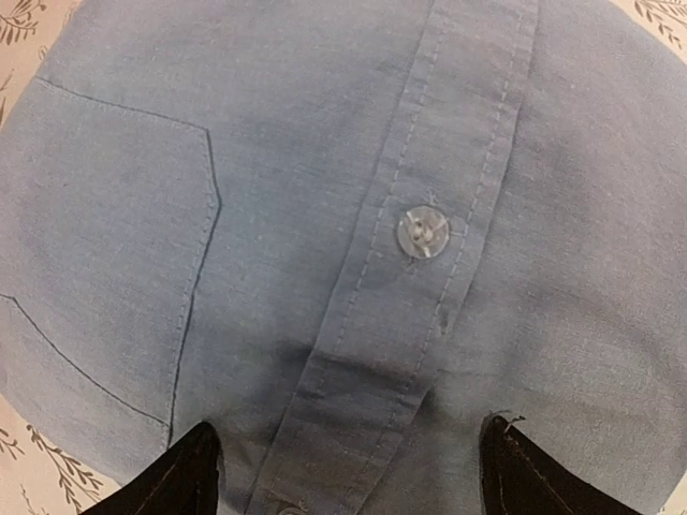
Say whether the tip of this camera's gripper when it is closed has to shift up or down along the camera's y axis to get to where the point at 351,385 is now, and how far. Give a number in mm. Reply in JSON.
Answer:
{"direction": "up", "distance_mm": 19}

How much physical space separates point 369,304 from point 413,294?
1.1 centimetres

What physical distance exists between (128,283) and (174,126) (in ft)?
0.157

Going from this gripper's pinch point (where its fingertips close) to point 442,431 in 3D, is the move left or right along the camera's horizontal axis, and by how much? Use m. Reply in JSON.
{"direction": "right", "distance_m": 0.026}

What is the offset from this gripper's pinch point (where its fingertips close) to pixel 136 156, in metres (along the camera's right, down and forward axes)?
(-0.065, -0.083, 0.003)

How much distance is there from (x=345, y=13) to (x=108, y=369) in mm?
126

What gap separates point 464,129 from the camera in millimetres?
83

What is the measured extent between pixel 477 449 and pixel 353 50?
118 millimetres

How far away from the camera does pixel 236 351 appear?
0.293 ft

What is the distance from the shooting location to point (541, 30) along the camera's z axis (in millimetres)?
88

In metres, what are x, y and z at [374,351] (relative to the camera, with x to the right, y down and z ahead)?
(0.007, 0.024, 0.089)

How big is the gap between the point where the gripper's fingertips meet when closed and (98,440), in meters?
0.087

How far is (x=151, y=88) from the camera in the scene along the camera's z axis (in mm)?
97

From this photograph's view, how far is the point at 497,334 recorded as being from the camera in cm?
9.1

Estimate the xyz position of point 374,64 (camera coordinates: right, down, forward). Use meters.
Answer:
(0.008, -0.052, 0.090)

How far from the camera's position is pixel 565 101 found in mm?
88

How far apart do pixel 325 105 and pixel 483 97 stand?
0.042 metres

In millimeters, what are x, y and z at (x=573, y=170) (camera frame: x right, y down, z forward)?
(63, -24, 86)

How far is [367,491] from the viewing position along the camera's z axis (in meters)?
0.089

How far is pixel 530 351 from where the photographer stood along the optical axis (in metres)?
0.091

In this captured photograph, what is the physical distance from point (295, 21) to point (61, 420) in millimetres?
155

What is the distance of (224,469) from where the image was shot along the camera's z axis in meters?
0.089
